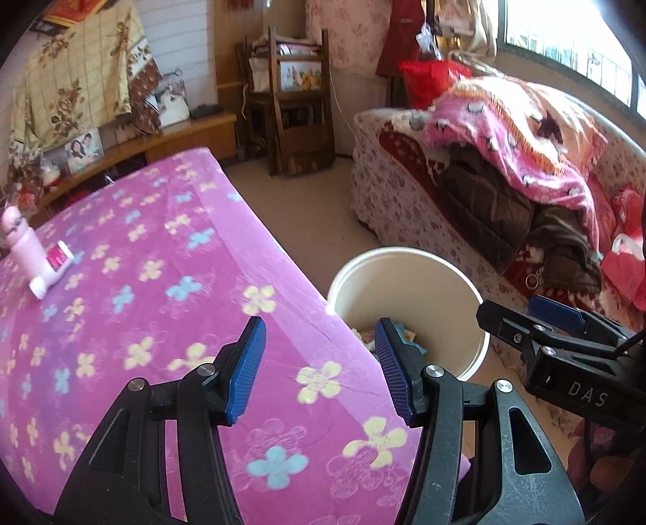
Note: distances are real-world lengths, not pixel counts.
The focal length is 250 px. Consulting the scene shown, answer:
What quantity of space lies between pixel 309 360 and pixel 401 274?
0.304 m

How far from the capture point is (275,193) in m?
1.270

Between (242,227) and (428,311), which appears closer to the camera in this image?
(242,227)

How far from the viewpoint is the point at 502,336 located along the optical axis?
10.4 centimetres

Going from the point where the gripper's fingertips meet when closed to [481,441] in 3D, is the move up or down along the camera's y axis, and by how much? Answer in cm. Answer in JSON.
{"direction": "down", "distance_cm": 2.3}

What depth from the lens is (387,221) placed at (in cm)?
87.5

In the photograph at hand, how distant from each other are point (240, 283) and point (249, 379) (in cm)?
19.2

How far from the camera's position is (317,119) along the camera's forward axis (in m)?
1.352

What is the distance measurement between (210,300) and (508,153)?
0.677m

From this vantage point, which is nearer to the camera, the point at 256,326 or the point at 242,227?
the point at 256,326

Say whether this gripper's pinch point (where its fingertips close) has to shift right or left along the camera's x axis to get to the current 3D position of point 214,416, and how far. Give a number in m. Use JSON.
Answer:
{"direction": "left", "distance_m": 0.031}

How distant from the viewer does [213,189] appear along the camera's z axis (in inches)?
16.63

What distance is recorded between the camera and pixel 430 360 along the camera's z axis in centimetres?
48.4

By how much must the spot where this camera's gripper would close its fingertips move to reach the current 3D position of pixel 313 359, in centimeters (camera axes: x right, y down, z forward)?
(-0.6, 4.9, 7.6)

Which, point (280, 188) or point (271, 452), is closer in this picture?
point (271, 452)

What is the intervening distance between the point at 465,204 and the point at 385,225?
1.360 feet

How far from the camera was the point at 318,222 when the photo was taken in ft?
3.565

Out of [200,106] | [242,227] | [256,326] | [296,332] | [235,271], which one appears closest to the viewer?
[256,326]

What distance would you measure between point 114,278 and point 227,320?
20.4cm

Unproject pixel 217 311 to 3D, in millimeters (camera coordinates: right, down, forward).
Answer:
(-106, 49, 239)

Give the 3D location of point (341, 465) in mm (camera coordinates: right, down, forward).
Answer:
(16, 150, 141)

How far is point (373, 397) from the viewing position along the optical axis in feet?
0.594

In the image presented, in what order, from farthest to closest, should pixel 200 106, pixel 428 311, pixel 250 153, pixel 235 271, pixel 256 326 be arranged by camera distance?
pixel 250 153
pixel 200 106
pixel 428 311
pixel 235 271
pixel 256 326

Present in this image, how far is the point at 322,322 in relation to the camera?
0.234 m

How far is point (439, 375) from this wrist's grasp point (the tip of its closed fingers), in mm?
72

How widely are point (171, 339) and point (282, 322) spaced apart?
0.384 feet

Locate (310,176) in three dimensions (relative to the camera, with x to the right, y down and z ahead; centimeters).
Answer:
(-5.8, -51.7, 141.0)
